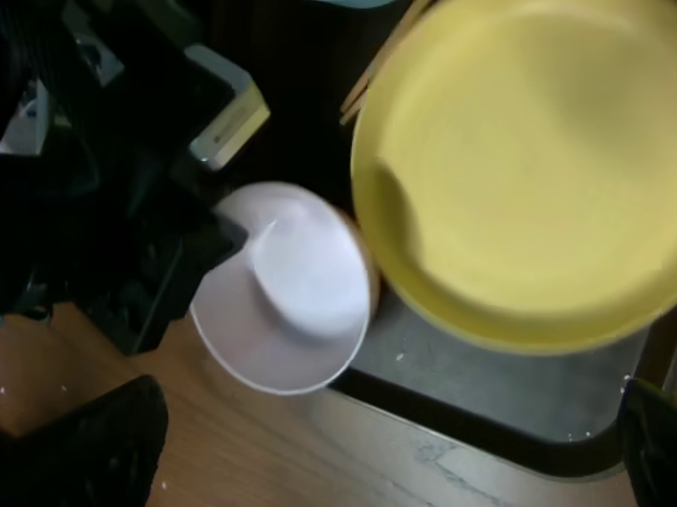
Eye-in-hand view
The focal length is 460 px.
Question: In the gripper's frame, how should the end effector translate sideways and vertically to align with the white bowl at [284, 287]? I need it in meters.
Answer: left by 0.069 m, down by 0.078 m

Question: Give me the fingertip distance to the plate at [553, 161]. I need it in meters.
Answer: about 0.187 m

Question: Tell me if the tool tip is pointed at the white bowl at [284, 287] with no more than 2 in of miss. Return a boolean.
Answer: false

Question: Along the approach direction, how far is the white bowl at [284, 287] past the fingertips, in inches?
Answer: about 7.7 in

